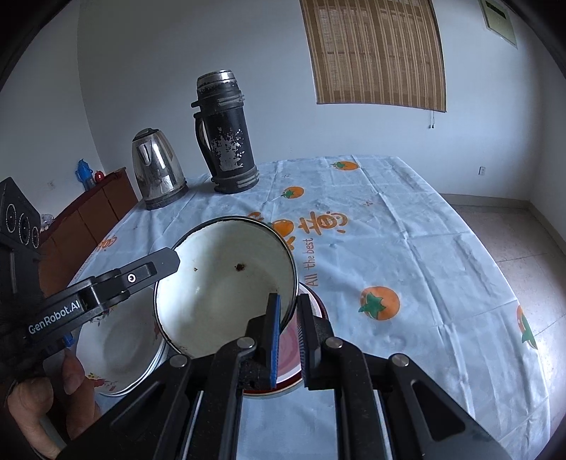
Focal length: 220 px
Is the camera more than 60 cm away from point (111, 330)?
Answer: no
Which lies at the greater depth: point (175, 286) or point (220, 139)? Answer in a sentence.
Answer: Point (220, 139) sits farther back.
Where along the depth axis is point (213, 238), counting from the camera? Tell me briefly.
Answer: About 16.2 cm from the camera.
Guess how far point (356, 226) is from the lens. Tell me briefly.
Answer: Somewhere near 37.6 cm.
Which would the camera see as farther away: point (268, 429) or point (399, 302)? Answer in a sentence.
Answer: Point (399, 302) is deeper.
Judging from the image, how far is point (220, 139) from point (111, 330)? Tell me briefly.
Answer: Roughly 46.9 cm in a straight line.
